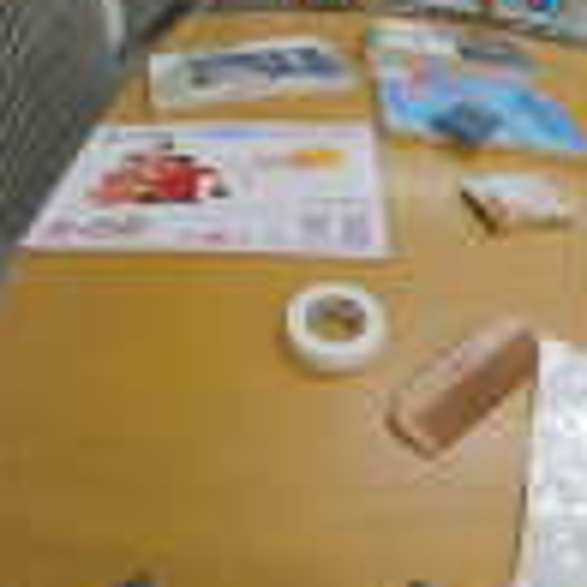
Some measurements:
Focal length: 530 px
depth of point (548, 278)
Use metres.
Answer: 0.400
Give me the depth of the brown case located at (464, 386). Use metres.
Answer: 0.321
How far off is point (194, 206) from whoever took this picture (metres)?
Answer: 0.458
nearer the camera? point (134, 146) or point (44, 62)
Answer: point (134, 146)
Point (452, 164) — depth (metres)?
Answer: 0.516
